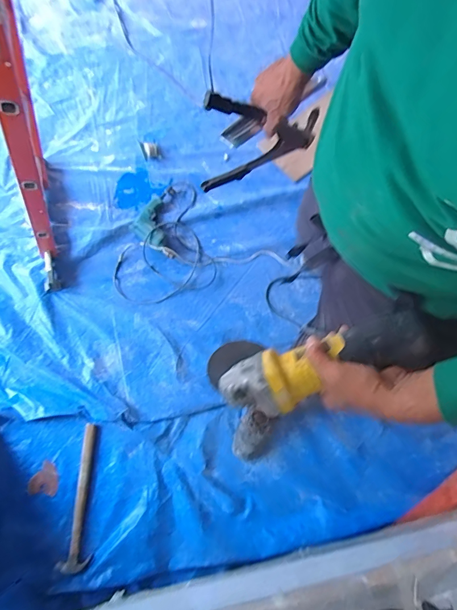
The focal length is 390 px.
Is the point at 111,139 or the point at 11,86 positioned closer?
the point at 11,86

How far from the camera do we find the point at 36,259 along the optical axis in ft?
4.93

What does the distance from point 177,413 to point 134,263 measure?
0.59m

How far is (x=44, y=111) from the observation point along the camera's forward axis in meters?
1.69

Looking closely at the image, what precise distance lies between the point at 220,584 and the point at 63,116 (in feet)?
6.07

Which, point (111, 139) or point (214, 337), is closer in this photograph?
point (214, 337)

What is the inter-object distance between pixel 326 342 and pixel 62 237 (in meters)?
1.33

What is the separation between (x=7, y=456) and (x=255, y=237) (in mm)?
1186

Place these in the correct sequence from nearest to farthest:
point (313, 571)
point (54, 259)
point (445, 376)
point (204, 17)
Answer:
point (445, 376), point (313, 571), point (54, 259), point (204, 17)

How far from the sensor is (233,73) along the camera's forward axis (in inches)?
68.85

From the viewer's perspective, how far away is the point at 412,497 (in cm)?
123.7

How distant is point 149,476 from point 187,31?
201.3 centimetres

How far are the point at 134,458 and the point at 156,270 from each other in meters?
0.68

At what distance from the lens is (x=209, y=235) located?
152.3 centimetres

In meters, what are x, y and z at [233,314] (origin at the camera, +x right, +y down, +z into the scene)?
(0.018, 0.037, 1.448)

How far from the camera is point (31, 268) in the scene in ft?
4.90

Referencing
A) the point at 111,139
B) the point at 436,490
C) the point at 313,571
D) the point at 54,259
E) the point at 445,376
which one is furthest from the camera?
the point at 111,139

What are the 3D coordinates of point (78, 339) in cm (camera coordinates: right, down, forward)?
(-55.1, 12.8, 141.5)

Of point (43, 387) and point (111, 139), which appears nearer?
point (43, 387)

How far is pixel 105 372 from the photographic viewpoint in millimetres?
1384

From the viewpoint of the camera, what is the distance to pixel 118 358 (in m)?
1.40

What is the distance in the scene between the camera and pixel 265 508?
49.95 inches

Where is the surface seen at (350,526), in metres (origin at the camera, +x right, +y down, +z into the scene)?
(0.380, 0.690, 1.205)
